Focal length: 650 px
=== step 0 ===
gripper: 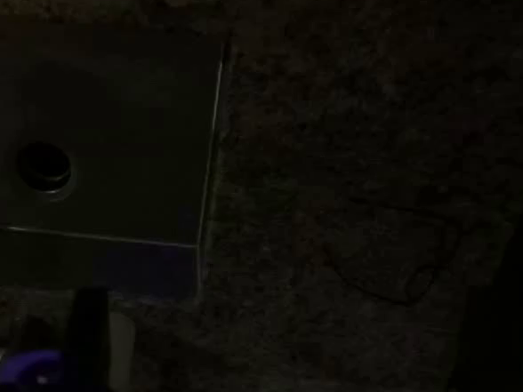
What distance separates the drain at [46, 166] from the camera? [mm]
Around 1022 mm
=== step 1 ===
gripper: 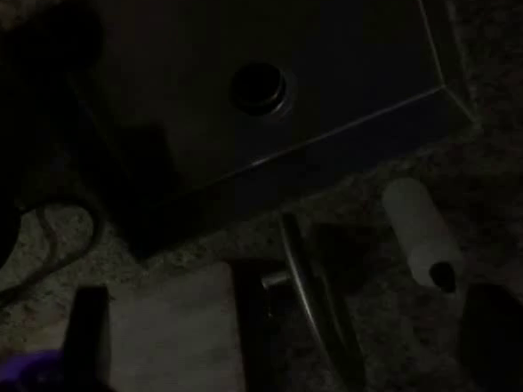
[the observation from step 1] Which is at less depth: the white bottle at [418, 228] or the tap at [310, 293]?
The tap
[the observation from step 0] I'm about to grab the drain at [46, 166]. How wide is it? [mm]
Around 93 mm
